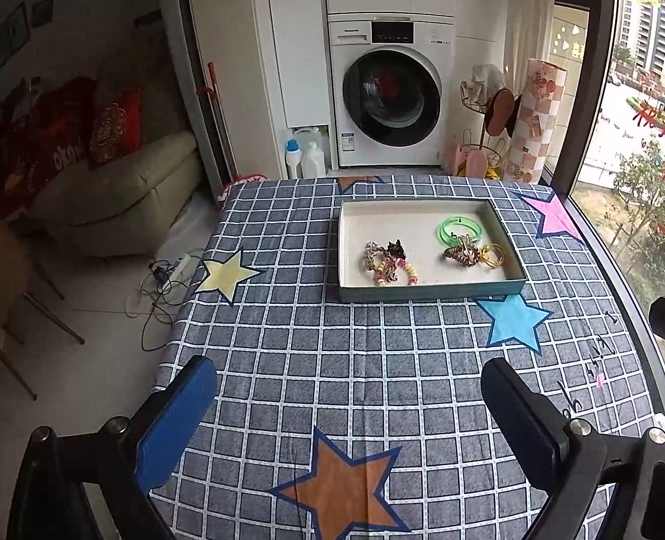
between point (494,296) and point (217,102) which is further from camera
point (217,102)
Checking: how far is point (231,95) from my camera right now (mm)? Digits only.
1117
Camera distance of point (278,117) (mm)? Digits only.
1347
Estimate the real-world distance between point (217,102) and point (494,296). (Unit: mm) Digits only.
1204
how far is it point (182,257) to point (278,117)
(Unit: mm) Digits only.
791
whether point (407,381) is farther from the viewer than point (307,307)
Nope
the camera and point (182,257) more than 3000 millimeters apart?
Nope
